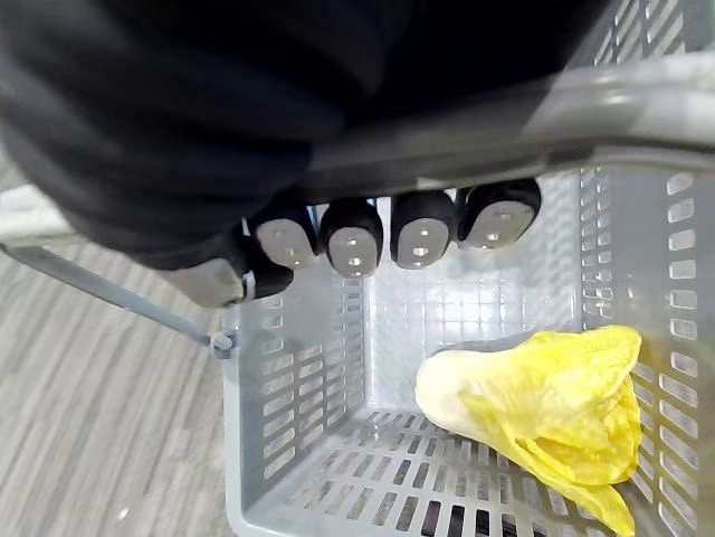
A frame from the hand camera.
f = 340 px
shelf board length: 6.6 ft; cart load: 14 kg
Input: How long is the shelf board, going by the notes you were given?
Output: 6.6 ft
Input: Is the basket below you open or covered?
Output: The basket is open at the top.
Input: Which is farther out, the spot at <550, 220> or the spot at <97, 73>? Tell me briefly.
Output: The spot at <550, 220>, I'd say.
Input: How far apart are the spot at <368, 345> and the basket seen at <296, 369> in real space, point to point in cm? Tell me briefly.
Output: The distance is about 12 cm.
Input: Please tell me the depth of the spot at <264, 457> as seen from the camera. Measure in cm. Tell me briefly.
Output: Looks like 23 cm.
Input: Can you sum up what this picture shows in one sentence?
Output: A black robotic hand with light grey fingertips is held over a grey plastic basket with a yellow and white leafy vegetable inside.
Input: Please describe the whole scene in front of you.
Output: Your black hand with grey fingertips fills the top of the view, above a grey plastic basket with slotted sides. A vegetable with a white base and yellow leaves lies in the basket on the right. A grey-brown streaked surface is visible outside the basket on the left.
